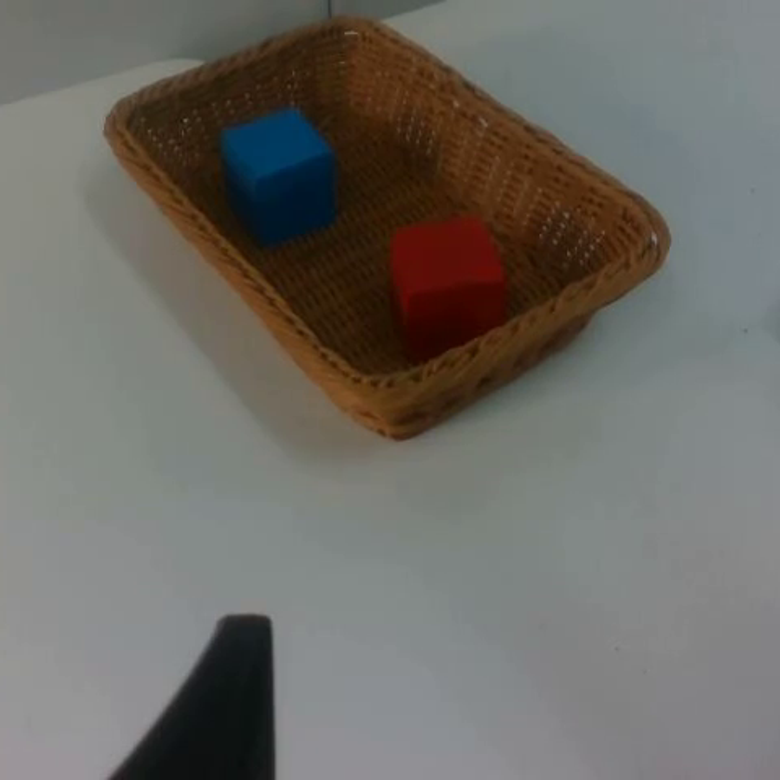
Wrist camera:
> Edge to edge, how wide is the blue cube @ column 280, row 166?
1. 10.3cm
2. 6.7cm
2
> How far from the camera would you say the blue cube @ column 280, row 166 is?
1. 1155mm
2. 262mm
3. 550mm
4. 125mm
3
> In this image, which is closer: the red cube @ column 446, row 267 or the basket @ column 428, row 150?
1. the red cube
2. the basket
1
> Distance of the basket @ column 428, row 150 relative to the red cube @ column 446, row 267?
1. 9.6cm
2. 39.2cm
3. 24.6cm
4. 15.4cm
4
